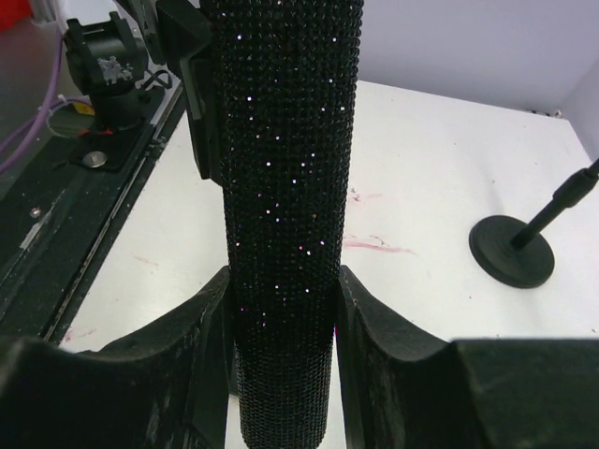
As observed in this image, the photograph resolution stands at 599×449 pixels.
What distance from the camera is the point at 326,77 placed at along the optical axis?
8.8cm

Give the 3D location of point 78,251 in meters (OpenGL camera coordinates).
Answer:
(-0.253, -0.028, -0.412)

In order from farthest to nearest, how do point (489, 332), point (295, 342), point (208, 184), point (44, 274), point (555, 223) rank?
1. point (555, 223)
2. point (208, 184)
3. point (489, 332)
4. point (44, 274)
5. point (295, 342)

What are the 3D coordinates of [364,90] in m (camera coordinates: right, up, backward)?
(0.117, 0.256, -0.688)

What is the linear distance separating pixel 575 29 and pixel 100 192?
2.709 feet

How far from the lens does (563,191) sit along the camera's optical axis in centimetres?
39.4

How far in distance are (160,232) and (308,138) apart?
0.389 m

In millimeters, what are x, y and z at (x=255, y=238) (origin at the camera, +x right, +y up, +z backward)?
(-13, -3, -106)

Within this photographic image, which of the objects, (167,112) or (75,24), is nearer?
(75,24)

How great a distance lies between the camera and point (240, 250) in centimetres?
11.0

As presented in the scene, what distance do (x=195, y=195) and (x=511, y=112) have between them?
619mm

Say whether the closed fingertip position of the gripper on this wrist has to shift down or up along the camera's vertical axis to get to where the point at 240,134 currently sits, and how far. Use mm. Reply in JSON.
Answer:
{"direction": "up", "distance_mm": 43}

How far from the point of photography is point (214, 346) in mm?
92

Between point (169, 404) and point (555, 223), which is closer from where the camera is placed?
point (169, 404)

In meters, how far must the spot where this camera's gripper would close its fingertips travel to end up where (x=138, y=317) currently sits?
0.288

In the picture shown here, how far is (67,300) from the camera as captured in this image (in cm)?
37.7

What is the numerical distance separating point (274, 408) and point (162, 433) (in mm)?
73

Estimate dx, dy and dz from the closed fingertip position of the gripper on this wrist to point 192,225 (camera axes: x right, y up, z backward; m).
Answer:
(-0.129, 0.020, -0.304)

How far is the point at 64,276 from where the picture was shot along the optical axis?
39.1 cm

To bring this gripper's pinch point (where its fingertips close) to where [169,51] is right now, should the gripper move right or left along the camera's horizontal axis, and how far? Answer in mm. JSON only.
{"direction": "left", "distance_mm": 45}

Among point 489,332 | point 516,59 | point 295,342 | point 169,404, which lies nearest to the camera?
point 169,404

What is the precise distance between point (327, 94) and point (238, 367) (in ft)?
0.319

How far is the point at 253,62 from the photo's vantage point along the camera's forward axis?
8.5 cm

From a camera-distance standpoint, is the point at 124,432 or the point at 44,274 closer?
the point at 124,432

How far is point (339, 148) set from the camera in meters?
0.100

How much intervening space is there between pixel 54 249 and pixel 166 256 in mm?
122

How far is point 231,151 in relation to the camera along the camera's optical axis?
97mm
